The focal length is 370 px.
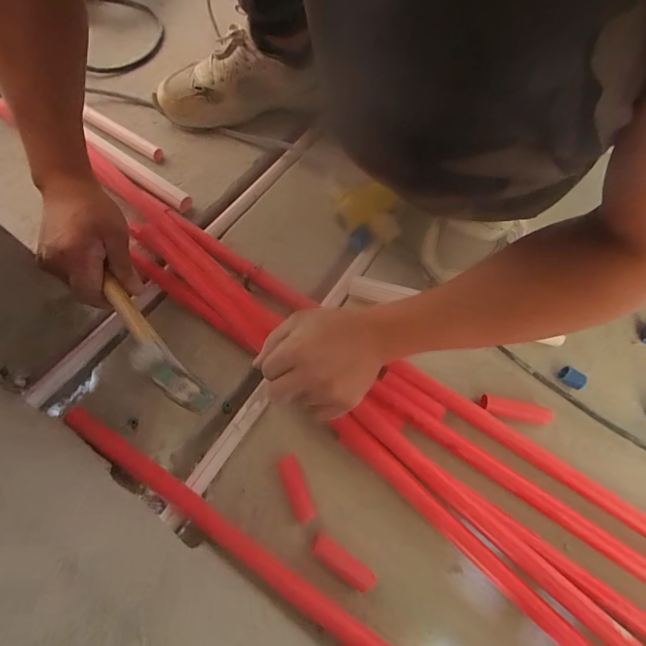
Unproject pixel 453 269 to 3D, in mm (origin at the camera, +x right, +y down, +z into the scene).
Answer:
(156, -65, 443)

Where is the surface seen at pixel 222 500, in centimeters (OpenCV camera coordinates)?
(-9.9, 17.3, 36.3)

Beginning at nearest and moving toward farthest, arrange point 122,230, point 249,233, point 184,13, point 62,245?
point 62,245, point 122,230, point 249,233, point 184,13

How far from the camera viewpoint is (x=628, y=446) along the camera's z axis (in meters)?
0.407

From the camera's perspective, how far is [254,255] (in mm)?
477

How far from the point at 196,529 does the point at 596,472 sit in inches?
15.77

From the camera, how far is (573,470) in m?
0.381

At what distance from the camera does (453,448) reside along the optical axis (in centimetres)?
38.5

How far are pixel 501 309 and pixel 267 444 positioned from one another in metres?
0.265

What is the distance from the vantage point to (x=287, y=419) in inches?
15.81

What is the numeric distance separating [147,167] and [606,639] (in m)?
0.725

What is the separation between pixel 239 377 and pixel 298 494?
13.8cm

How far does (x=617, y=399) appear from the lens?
1.423 ft

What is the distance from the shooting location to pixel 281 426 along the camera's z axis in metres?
0.400

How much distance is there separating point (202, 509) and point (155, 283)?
0.263 metres

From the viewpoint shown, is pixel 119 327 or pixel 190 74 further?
pixel 190 74

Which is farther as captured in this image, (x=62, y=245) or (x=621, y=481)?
(x=621, y=481)

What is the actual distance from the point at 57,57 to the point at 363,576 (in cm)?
54.8

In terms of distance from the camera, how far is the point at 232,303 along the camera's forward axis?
1.315 feet

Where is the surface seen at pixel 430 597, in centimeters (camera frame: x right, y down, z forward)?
(9.8, 25.1, 34.8)

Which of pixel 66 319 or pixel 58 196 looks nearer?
pixel 58 196

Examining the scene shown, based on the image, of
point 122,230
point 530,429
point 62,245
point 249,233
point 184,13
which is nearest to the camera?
point 62,245

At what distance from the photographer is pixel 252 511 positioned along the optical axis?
361 mm
